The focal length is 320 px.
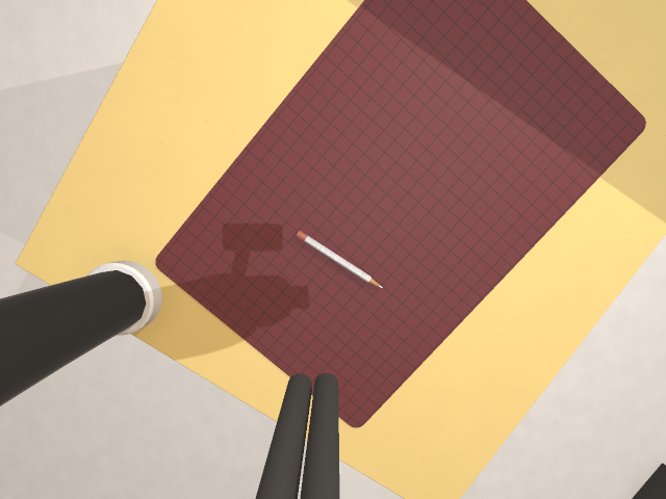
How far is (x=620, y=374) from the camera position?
47.93 inches

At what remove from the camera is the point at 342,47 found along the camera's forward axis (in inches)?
14.47

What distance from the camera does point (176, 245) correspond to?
396 mm

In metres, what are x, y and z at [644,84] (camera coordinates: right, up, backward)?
(0.362, 0.192, -0.371)

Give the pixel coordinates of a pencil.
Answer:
[336,258]

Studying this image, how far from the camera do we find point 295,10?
0.365m

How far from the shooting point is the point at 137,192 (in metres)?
0.390

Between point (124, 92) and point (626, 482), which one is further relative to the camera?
point (626, 482)

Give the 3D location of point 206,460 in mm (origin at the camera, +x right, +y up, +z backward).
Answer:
(-504, -840, -1273)

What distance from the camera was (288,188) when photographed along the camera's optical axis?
38.6cm

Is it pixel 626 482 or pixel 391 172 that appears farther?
pixel 626 482

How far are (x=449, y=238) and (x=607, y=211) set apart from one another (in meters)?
0.194

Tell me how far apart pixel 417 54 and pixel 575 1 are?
0.186 metres

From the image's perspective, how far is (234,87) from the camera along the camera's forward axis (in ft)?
1.231

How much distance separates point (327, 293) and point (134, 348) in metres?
1.160

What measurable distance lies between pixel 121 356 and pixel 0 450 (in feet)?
2.137

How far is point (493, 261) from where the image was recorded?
1.294 feet
